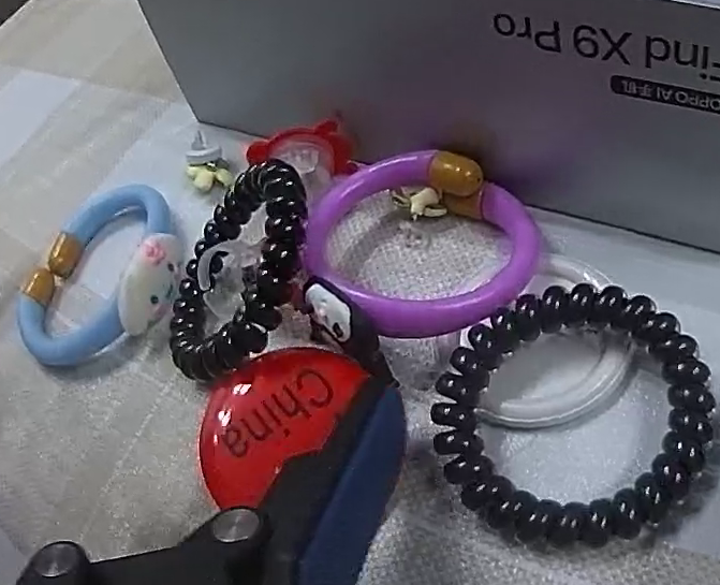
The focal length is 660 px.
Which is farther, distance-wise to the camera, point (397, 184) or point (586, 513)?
point (397, 184)

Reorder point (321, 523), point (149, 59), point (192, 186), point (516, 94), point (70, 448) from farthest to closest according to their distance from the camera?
point (149, 59) → point (192, 186) → point (70, 448) → point (516, 94) → point (321, 523)

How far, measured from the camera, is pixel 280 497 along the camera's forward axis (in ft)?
0.30

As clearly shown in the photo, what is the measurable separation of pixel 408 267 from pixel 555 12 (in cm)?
7.1

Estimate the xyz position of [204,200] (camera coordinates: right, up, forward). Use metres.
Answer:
(-0.048, 0.026, 0.197)

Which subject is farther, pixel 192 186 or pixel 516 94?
pixel 192 186

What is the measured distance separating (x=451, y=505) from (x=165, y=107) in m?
0.18

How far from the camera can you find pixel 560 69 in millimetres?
118

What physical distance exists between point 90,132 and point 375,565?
7.81 inches

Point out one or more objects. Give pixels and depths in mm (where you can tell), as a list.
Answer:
- open grey box [472, 37]: 125 mm
- purple bracelet [424, 257]
- light blue bracelet [97, 278]
- red round badge [284, 418]: 138 mm

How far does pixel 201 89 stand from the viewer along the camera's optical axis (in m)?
0.20

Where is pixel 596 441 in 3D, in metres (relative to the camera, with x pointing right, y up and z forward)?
(0.044, -0.030, 0.120)

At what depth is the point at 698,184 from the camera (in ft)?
0.40

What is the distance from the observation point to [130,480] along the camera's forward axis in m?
0.15

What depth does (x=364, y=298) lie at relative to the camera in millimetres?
133

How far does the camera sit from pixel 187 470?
5.73 inches

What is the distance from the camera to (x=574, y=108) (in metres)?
0.12

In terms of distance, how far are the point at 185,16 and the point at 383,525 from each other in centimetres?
14.2
